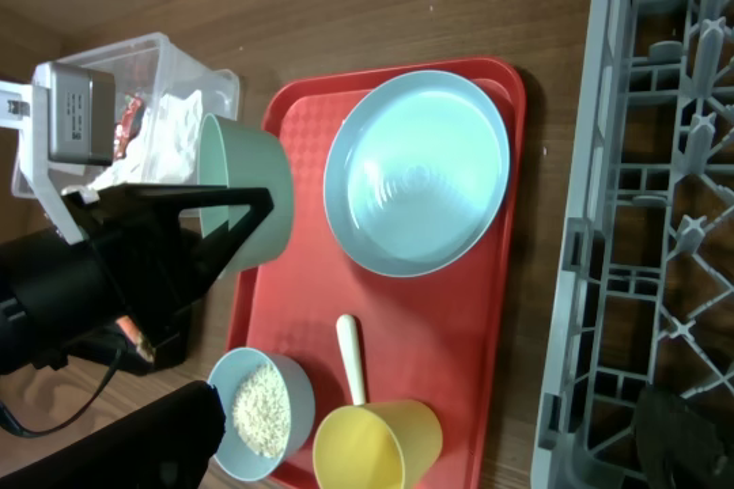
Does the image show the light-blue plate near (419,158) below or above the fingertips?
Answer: Above
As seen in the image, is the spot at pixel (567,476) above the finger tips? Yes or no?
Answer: No
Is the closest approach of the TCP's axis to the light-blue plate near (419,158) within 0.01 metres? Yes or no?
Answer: No
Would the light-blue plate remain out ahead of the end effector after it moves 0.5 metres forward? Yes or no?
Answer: No
